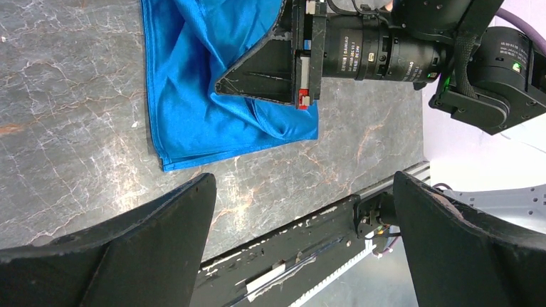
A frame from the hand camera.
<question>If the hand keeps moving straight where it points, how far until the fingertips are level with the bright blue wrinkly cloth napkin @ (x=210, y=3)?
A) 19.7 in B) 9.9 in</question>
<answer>B) 9.9 in</answer>
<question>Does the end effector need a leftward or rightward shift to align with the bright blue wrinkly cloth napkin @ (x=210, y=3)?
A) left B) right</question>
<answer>A) left</answer>
